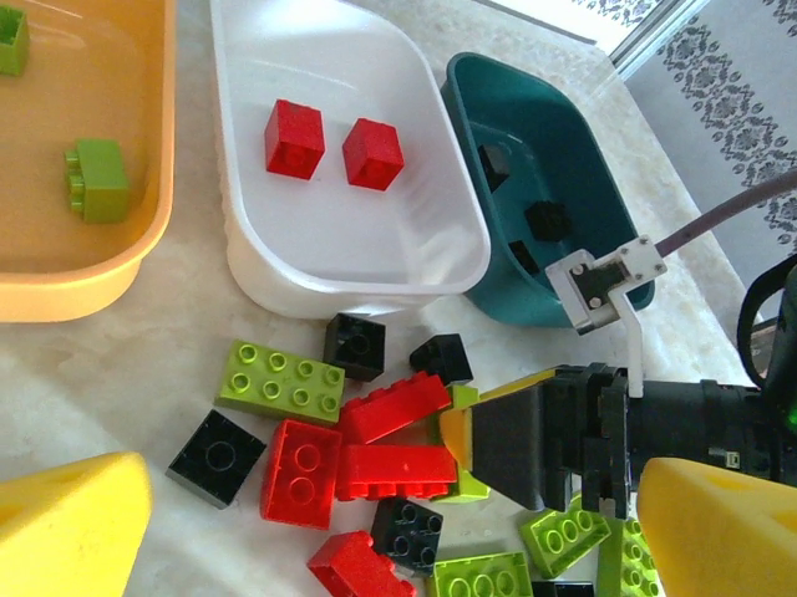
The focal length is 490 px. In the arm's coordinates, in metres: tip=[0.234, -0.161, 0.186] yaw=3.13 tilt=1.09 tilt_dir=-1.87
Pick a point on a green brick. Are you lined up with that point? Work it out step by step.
Green brick: at (269, 382)
Where the gripper would land, going straight down: (207, 552)
Offset right in the image ~ 0.010 m
Offset up in the image ~ 0.077 m
Image right, in the arm's axes = (cos(yaw), sin(yaw)) = (cos(3.13), sin(3.13)) = (-1.000, 0.012)
Image up, in the arm's axes = (-sin(yaw), cos(yaw)) = (-0.012, -1.000)
Move = offset right * image right + offset up * image up = 0.010 * (-1.000, 0.012) + 0.077 * (-0.012, -1.000) = (-0.011, -0.077) m
Goal = tip + move = (0.234, -0.161) + (-0.011, -0.077) = (0.223, -0.238) m
Distance to move = sqrt((-0.011)**2 + (-0.077)**2) = 0.078 m
Lined up (within 0.02 m)? 0.078 >= 0.02, so no
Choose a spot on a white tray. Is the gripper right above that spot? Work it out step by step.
White tray: at (319, 248)
Where the gripper would land, going straight down: (207, 552)
Offset right in the image ~ 0.034 m
Offset up in the image ~ 0.185 m
Image right, in the arm's axes = (cos(yaw), sin(yaw)) = (cos(3.13), sin(3.13)) = (-1.000, 0.012)
Image up, in the arm's axes = (-sin(yaw), cos(yaw)) = (-0.012, -1.000)
Move = offset right * image right + offset up * image up = 0.034 * (-1.000, 0.012) + 0.185 * (-0.012, -1.000) = (-0.036, -0.185) m
Goal = tip + move = (0.234, -0.161) + (-0.036, -0.185) = (0.198, -0.346) m
Distance to move = sqrt((-0.036)**2 + (-0.185)**2) = 0.188 m
Lined up (within 0.02 m)? 0.188 >= 0.02, so no
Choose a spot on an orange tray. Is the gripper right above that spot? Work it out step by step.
Orange tray: at (97, 77)
Where the gripper would land, going straight down: (207, 552)
Offset right in the image ~ -0.123 m
Offset up in the image ~ 0.258 m
Image right, in the arm's axes = (cos(yaw), sin(yaw)) = (cos(3.13), sin(3.13)) = (-1.000, 0.012)
Image up, in the arm's axes = (-sin(yaw), cos(yaw)) = (-0.012, -1.000)
Move = offset right * image right + offset up * image up = -0.123 * (-1.000, 0.012) + 0.258 * (-0.012, -1.000) = (0.120, -0.259) m
Goal = tip + move = (0.234, -0.161) + (0.120, -0.259) = (0.354, -0.420) m
Distance to move = sqrt(0.120**2 + (-0.259)**2) = 0.285 m
Lined up (within 0.02 m)? 0.285 >= 0.02, so no
